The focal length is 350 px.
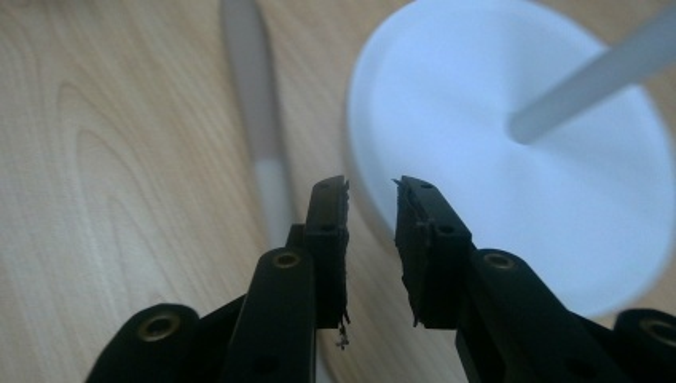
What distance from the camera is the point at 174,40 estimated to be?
20.1cm

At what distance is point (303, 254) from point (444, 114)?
159 mm

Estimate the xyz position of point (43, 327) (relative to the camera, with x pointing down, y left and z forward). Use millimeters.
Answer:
(57, 122, 143)

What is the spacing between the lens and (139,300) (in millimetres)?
152

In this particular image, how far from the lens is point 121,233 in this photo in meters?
0.16

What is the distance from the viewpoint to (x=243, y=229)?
0.561 feet

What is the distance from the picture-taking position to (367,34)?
228 mm

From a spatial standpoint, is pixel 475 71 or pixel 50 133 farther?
pixel 475 71

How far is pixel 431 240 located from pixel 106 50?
0.21 meters

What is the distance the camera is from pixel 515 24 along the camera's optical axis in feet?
0.78

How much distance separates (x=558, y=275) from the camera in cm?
18.3

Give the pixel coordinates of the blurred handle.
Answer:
[255, 96]

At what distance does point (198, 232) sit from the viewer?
16.7 centimetres

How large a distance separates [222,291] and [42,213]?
0.293ft

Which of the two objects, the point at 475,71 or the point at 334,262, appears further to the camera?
the point at 475,71

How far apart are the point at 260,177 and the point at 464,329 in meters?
0.13

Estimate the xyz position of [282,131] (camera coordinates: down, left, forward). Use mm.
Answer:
(-34, 31, 197)

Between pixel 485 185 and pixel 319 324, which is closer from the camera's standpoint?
pixel 319 324
